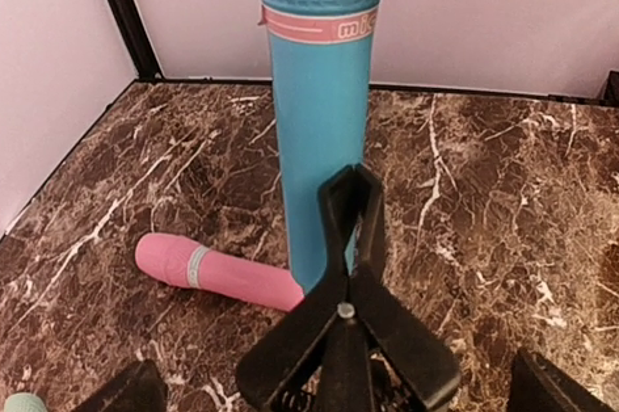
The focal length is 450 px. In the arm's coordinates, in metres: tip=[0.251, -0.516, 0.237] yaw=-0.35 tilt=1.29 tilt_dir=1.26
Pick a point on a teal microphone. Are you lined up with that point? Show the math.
Teal microphone: pixel (320, 16)
Where the gripper would land if lowered straight down: (337, 387)
Error right in the picture ~ 0.004 m
Error up in the picture ~ 0.081 m
Picture right, in the arm's axes = (cos(yaw), sin(yaw)) = (cos(-0.35), sin(-0.35)) = (0.939, -0.343)
Picture up, in the arm's axes = (-sin(yaw), cos(yaw)) = (0.343, 0.939)
Move = error right * picture right + error up * picture up = 0.004 * (0.939, -0.343) + 0.081 * (0.343, 0.939) = (0.032, 0.075) m
New position = tip + move = (0.251, -0.516) + (0.032, 0.075) = (0.283, -0.441) m
Distance to move = sqrt(0.032**2 + 0.075**2) = 0.082 m
Lined up (within 0.02 m)? 0.082 >= 0.02, so no
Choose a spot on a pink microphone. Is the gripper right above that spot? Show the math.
Pink microphone: pixel (172, 259)
Where the gripper would land if lowered straight down: (337, 387)
Error right in the picture ~ -0.163 m
Error up in the picture ~ 0.177 m
Picture right, in the arm's axes = (cos(yaw), sin(yaw)) = (cos(-0.35), sin(-0.35)) = (0.939, -0.343)
Picture up, in the arm's axes = (-sin(yaw), cos(yaw)) = (0.343, 0.939)
Move = error right * picture right + error up * picture up = -0.163 * (0.939, -0.343) + 0.177 * (0.343, 0.939) = (-0.092, 0.222) m
New position = tip + move = (0.251, -0.516) + (-0.092, 0.222) = (0.159, -0.294) m
Distance to move = sqrt((-0.092)**2 + 0.222**2) = 0.240 m
Lined up (within 0.02 m)? 0.240 >= 0.02, so no
